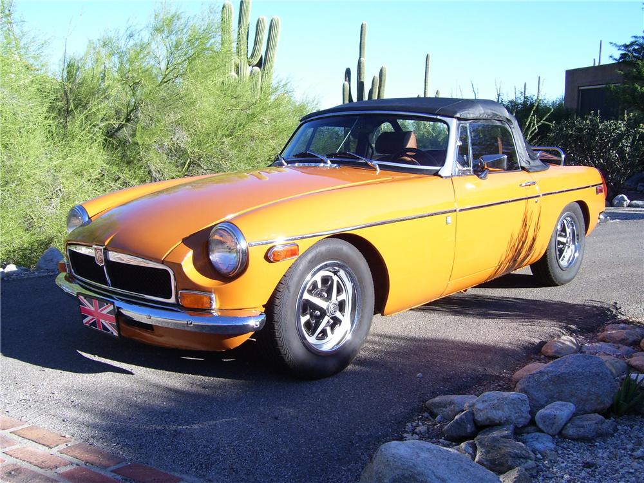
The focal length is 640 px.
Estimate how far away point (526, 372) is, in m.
3.750
